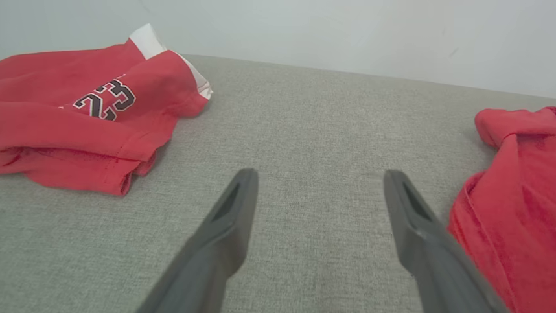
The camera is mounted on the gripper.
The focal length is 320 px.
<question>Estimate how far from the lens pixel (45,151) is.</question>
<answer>About 0.224 meters.</answer>
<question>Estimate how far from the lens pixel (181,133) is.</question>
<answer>About 0.275 meters.</answer>
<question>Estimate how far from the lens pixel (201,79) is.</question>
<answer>About 0.293 meters.</answer>
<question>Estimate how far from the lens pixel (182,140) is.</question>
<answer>About 0.268 meters.</answer>
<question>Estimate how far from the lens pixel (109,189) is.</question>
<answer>About 0.214 meters.</answer>
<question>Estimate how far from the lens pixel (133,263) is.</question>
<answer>About 0.181 meters.</answer>
